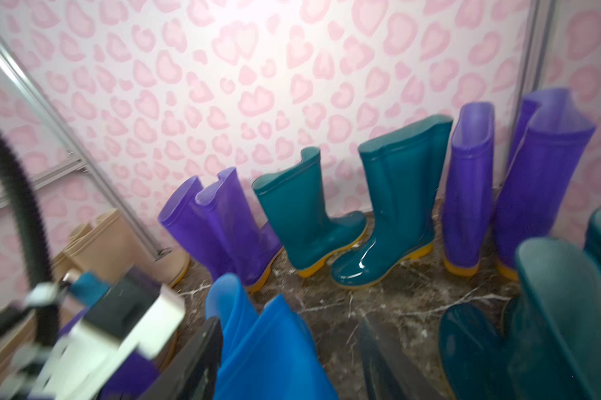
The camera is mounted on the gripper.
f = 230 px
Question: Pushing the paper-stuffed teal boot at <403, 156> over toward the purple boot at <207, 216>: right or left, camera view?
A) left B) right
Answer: A

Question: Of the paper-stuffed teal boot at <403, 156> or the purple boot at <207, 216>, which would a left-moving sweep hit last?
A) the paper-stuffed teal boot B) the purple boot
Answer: B

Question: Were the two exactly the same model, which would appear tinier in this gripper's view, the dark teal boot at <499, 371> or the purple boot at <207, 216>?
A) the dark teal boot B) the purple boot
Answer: B

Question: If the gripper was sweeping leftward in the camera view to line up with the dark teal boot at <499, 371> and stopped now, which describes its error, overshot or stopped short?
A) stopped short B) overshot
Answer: B

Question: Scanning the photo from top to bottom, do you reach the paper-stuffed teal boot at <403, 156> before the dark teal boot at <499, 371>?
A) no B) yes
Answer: B

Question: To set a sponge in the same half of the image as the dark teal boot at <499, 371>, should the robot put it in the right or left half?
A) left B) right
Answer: B

